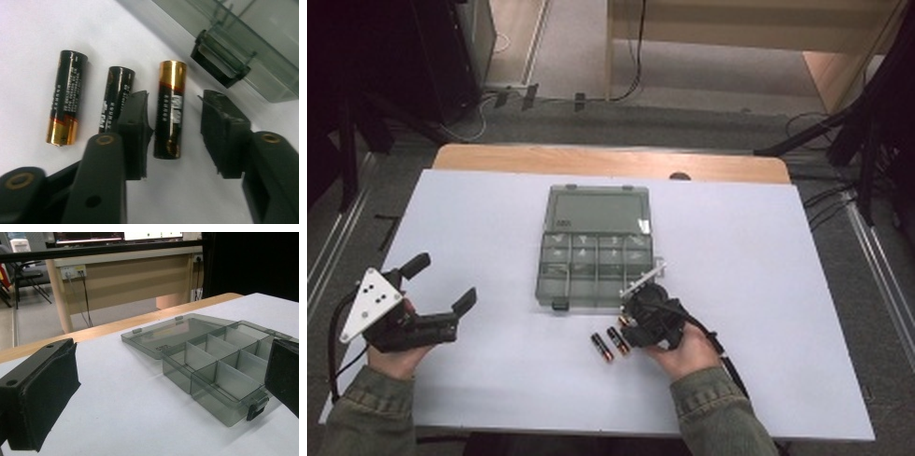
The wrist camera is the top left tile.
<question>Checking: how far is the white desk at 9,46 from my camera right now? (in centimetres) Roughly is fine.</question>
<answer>12 cm, roughly.</answer>
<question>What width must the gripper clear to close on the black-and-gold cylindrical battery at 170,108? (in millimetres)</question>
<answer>13 mm</answer>
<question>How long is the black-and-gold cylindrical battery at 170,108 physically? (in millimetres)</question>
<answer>Approximately 50 mm.</answer>
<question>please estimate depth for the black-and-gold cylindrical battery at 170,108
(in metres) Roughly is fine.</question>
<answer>That's 0.10 m.</answer>
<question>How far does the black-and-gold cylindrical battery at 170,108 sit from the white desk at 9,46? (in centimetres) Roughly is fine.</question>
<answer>Estimated: 10 cm.</answer>
